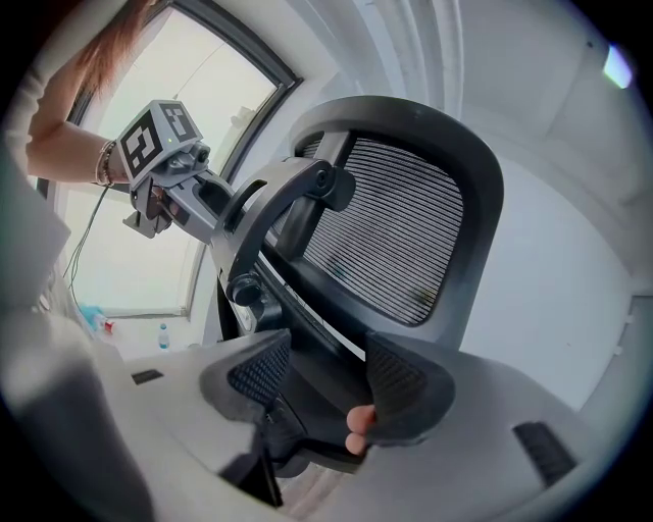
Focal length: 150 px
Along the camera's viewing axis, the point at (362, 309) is 10.0 cm out.
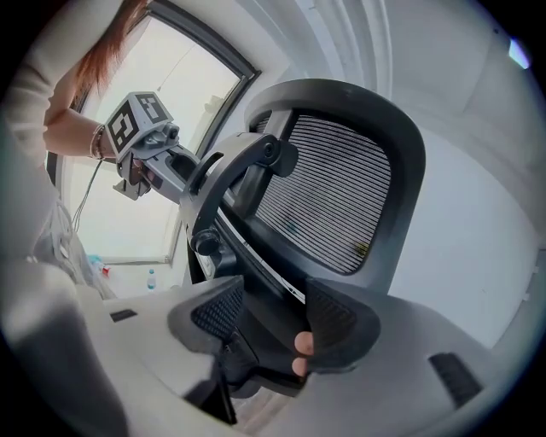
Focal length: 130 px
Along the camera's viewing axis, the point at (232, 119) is 62.1 cm out.
